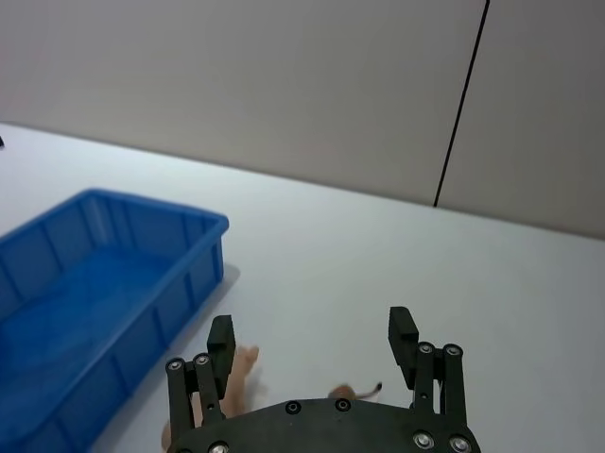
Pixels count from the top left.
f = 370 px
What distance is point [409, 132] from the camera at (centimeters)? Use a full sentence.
Relative to the camera, point [409, 132] sits at a depth of 52.1 centimeters.
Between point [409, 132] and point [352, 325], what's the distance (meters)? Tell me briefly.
The 3D distance between point [409, 132] and point [352, 325] comes to 0.298 meters.
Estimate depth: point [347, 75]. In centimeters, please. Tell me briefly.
Point [347, 75] has a depth from the camera of 51.1 centimeters.
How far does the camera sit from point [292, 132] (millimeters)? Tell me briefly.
Point [292, 132] sits 583 millimeters from the camera.
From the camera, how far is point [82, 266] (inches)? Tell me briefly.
Point [82, 266] sits 16.0 inches from the camera.
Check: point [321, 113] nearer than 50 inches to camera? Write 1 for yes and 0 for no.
1
